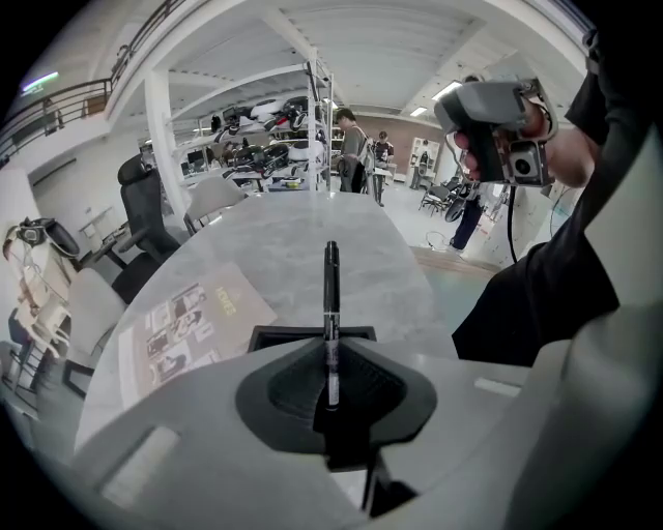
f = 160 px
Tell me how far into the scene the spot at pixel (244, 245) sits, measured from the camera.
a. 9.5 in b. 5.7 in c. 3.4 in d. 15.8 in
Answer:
d
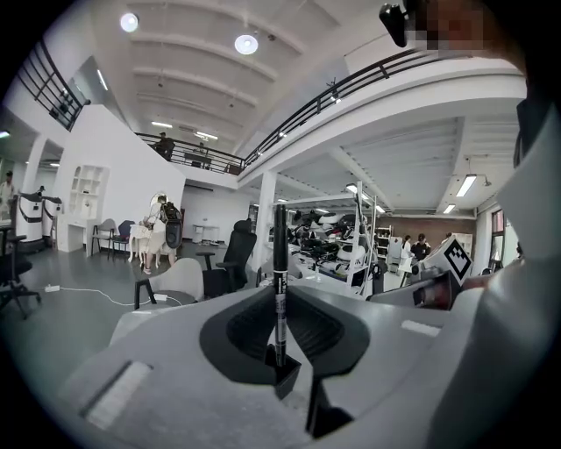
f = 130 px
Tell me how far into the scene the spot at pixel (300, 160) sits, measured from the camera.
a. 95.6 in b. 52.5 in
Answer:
a
